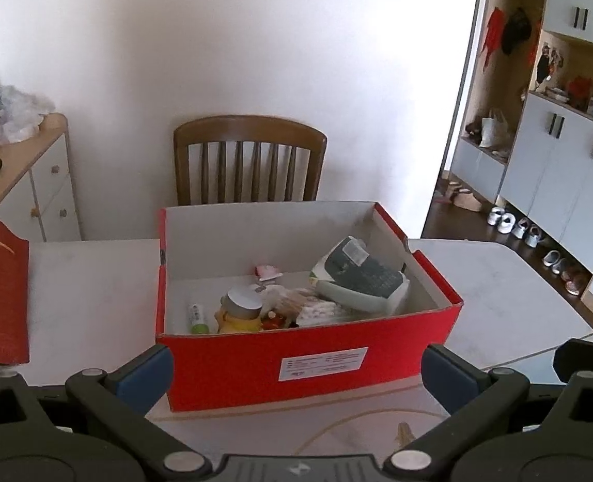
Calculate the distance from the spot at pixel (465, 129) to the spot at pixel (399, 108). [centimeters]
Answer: 202.1 cm
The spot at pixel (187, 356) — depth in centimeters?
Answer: 28.2 cm
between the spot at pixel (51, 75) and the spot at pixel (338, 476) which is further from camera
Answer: the spot at pixel (51, 75)
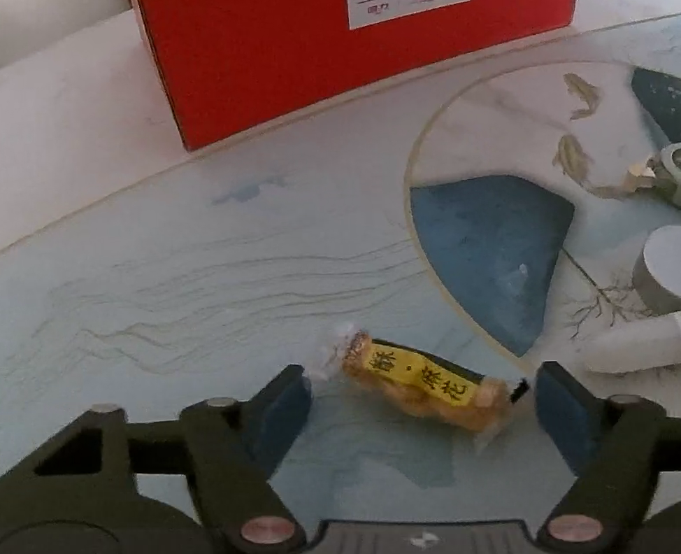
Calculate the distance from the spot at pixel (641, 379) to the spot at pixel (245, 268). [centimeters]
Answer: 15.4 cm
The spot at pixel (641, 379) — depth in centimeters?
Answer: 15.2 cm
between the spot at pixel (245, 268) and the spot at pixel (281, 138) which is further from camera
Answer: the spot at pixel (281, 138)
